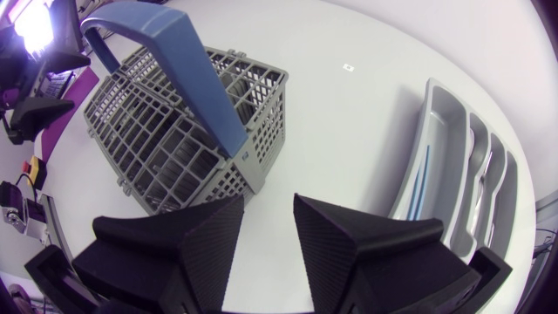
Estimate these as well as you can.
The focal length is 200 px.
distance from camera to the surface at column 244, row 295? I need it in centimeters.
Estimated at 17.9 centimeters.
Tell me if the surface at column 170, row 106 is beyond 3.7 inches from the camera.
yes
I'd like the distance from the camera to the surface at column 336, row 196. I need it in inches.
Approximately 8.8 inches.
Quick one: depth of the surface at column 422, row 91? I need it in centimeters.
It's about 28.2 centimeters away.
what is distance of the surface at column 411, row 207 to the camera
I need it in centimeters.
The depth is 20.2 centimeters.
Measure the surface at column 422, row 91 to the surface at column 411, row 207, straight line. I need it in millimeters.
About 225 millimeters.
